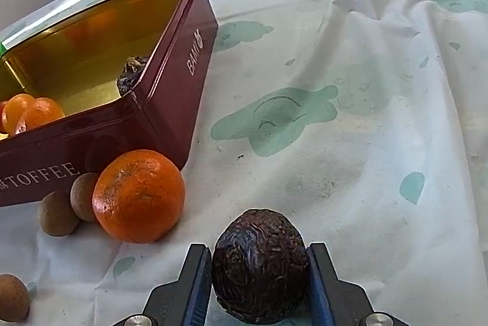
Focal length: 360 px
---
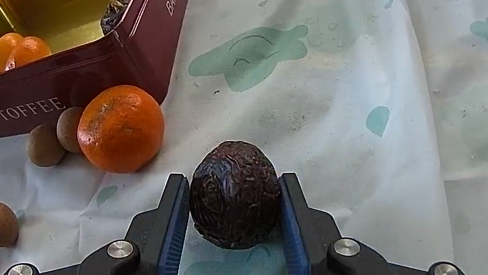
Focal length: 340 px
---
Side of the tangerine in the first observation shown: left.
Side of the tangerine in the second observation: left.
